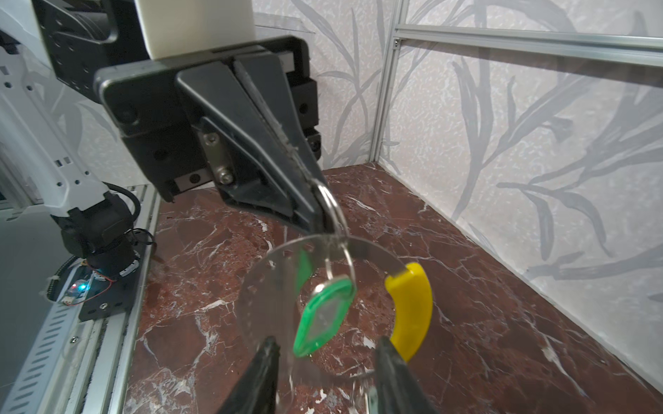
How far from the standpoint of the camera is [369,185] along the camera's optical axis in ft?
2.544

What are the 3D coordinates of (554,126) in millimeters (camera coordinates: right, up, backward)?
(415, 141, -462)

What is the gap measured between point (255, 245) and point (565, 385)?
56.9 centimetres

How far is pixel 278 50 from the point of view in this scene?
13.3 centimetres

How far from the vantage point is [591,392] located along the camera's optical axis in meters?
0.356

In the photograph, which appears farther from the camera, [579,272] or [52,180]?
[579,272]

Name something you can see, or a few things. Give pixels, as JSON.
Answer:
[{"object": "split ring", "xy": [338, 216]}, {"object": "keyring", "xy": [375, 258]}]

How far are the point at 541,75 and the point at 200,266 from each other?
746 millimetres

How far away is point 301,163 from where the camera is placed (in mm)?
85

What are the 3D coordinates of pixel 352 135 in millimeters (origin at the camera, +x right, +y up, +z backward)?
(74, 246, -886)

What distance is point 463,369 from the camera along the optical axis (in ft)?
1.198

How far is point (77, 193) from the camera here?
332 mm

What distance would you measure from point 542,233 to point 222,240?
26.84 inches

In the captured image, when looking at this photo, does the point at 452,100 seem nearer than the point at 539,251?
No

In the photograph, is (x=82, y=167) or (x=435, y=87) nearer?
(x=82, y=167)

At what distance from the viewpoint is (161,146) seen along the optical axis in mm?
111

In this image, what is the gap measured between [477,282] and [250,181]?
532mm

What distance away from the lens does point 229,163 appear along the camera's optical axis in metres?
0.118
